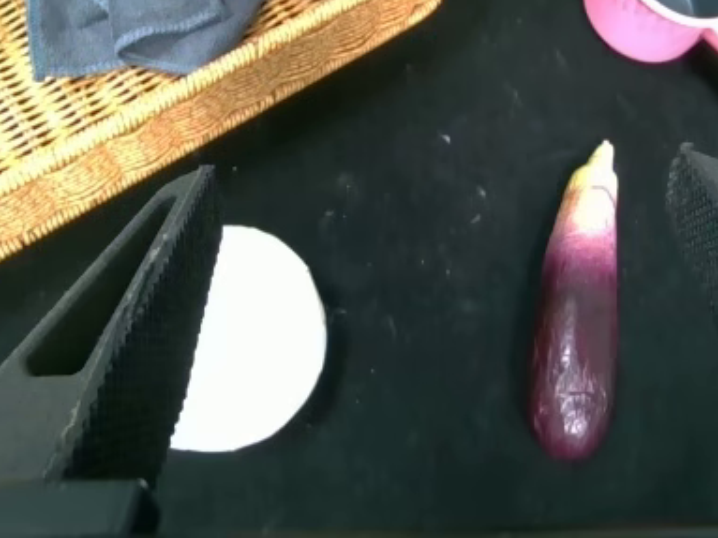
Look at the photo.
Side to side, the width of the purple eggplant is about 3.6 cm.
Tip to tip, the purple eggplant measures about 15.0 cm.
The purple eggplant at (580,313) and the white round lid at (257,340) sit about 15.2 cm from each other.
